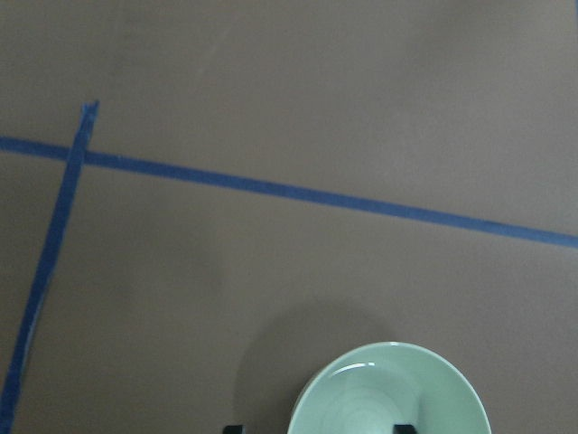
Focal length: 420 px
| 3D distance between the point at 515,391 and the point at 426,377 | 8.0 centimeters |
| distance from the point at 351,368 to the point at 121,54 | 24.6 centimeters |
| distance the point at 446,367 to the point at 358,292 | 6.8 centimeters |
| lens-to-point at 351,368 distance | 26.0 centimeters |
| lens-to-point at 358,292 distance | 27.5 centimeters |
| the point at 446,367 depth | 25.3 centimeters |
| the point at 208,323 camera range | 25.2 centimeters |
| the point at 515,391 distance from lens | 28.9 centimeters |
